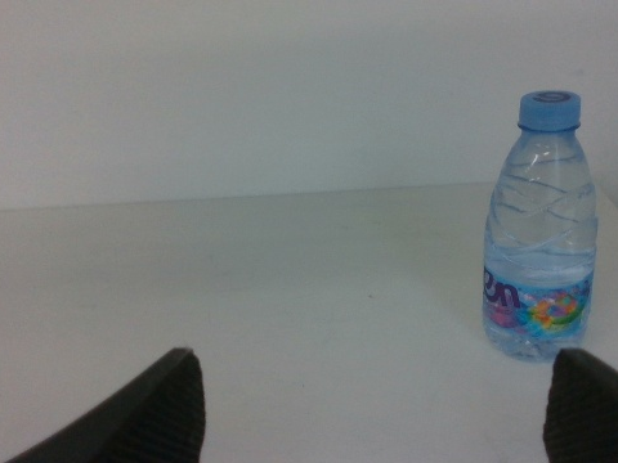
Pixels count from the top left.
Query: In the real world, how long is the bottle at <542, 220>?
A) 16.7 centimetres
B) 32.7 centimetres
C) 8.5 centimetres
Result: A
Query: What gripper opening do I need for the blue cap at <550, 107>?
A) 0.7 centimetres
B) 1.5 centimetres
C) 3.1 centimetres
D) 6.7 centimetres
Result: C
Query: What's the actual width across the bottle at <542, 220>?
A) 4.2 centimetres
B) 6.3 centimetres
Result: B
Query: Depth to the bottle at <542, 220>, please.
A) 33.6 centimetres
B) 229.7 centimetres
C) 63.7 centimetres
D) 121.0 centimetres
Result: A
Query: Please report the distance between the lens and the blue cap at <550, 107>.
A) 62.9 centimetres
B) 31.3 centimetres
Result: B
